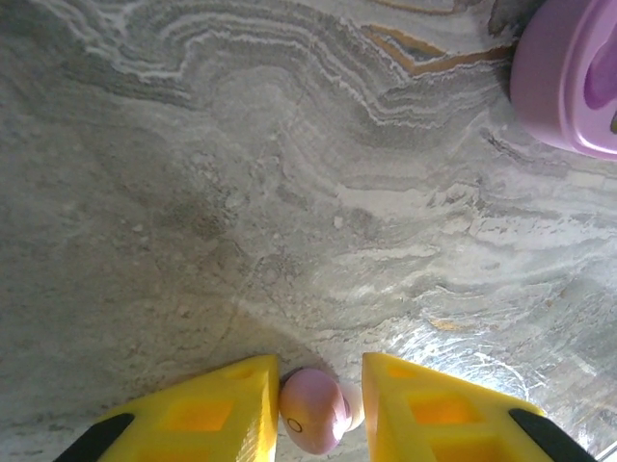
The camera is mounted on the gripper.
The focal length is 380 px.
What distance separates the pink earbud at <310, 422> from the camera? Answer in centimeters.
8.4 centimeters
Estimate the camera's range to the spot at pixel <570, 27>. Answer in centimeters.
7.7 centimeters
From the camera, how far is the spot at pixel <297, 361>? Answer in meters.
0.095 meters
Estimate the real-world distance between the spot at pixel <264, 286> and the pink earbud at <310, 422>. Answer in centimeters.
3.2 centimeters
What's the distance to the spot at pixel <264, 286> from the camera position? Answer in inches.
3.3 inches
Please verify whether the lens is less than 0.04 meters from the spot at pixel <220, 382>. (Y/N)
N
